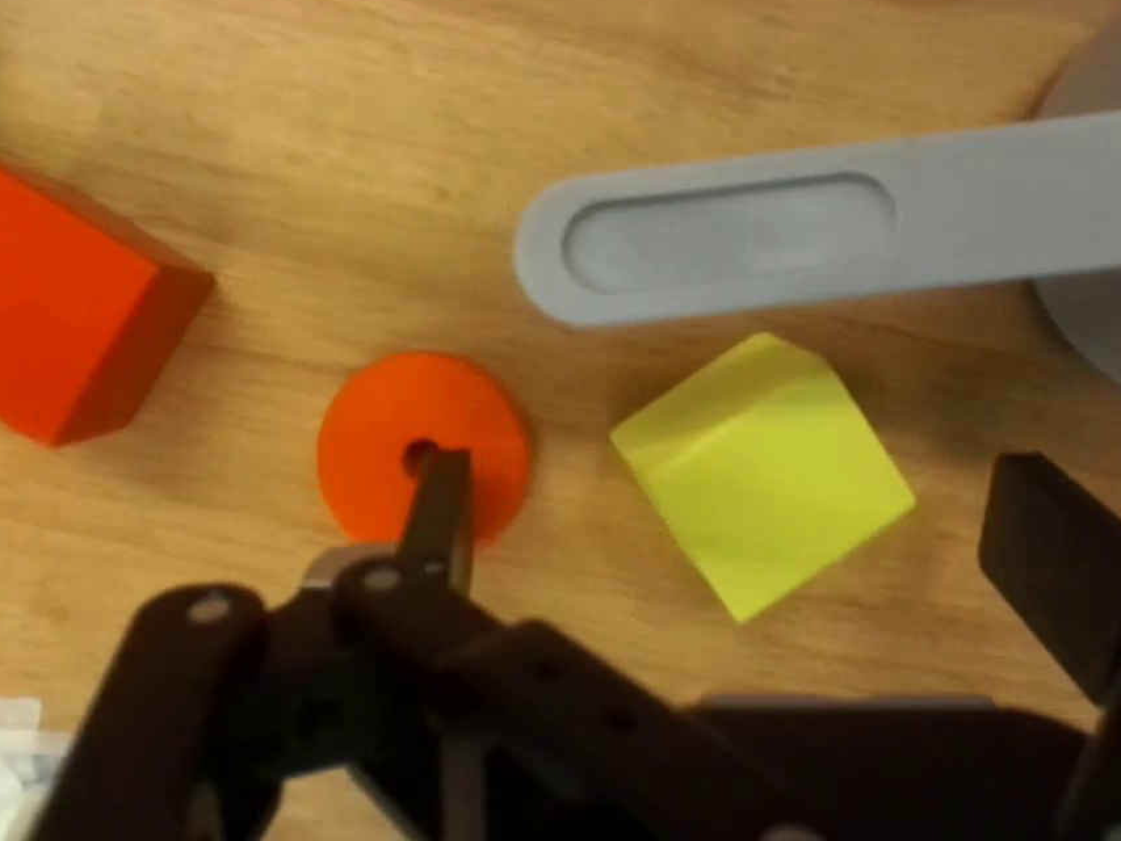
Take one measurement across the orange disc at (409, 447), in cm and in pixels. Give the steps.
Physical size ~ 3.6 cm
Edges: (316, 443), (531, 453)
Size in pixels = sqrt((531 - 316)**2 + (453 - 443)**2) = 215 px
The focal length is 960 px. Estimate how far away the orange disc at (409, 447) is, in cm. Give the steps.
Depth = focal length * physical size / size in pixels = 960 * 3.6 / 215 = 16.1 cm
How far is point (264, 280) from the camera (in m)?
0.171
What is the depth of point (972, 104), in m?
0.176
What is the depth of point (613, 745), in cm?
8.2
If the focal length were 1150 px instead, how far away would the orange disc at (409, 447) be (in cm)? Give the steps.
Depth = focal length * physical size / size in pixels = 1150 * 3.6 / 215 = 19.3 cm
